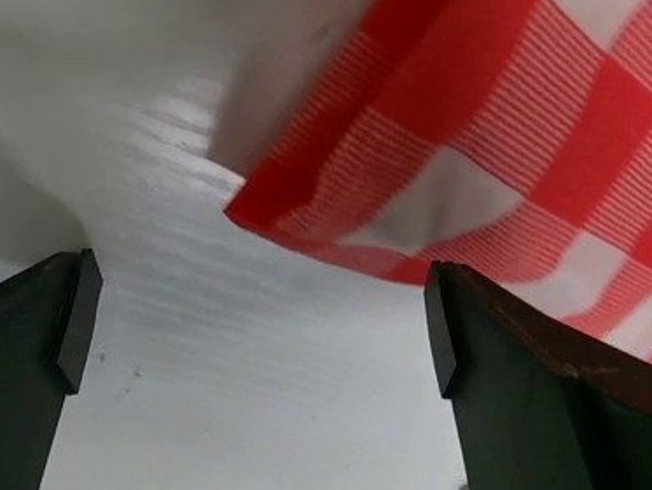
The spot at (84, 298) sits 14.8 cm from the camera.
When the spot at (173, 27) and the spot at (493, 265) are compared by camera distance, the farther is the spot at (493, 265).
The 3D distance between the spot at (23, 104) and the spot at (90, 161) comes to 1.7 cm.
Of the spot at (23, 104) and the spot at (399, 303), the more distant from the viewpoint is the spot at (399, 303).
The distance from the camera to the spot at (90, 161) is 13.2 cm.
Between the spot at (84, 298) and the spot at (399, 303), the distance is 8.5 cm.
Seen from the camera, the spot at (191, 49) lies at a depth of 12.2 cm.
